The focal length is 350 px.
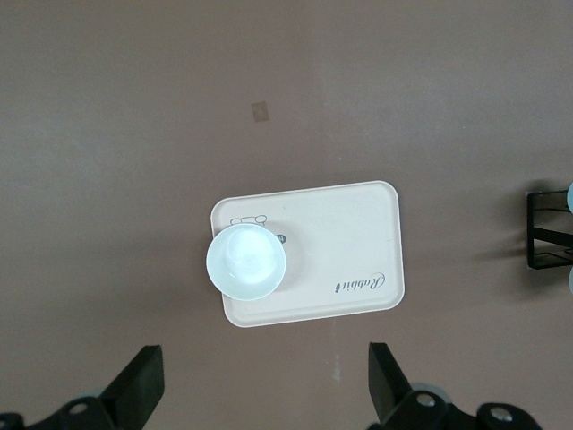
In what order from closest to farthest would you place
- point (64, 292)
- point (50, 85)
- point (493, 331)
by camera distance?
point (50, 85) → point (64, 292) → point (493, 331)

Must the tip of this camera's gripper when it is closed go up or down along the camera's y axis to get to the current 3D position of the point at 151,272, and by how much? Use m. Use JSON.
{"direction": "down", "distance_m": 0.028}

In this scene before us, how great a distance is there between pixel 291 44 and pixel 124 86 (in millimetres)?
266

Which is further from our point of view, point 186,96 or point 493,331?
point 493,331

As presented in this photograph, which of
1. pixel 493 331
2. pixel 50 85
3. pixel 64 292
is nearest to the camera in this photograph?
pixel 50 85

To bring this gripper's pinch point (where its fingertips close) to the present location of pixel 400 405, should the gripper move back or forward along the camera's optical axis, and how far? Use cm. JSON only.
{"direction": "back", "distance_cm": 5.9}

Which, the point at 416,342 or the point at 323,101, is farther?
the point at 416,342

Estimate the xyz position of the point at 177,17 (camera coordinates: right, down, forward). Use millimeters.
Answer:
(-170, -306, 523)

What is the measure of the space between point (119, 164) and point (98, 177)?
4.0cm

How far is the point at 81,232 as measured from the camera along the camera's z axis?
22.20 inches

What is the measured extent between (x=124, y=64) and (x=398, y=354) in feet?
2.168

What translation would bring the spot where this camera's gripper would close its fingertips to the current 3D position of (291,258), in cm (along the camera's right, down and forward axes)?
(1.4, 0.4, 41.7)

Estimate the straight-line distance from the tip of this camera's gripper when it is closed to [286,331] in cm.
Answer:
45.5

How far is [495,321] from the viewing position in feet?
2.008

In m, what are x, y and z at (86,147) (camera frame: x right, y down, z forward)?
(-0.321, -0.113, 0.545)

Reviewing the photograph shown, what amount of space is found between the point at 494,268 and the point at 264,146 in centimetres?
44.7

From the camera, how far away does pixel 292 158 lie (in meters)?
0.559

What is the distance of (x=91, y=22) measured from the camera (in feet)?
1.707

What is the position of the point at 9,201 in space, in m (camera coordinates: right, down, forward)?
(-0.450, -0.029, 0.552)

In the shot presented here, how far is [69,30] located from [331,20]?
0.399m

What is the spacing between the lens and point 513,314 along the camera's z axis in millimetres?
612

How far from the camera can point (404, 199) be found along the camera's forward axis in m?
0.576

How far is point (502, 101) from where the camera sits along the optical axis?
559 mm

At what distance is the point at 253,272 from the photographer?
56.4cm

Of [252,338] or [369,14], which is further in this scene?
[252,338]

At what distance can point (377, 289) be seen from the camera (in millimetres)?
594

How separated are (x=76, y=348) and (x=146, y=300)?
151 millimetres
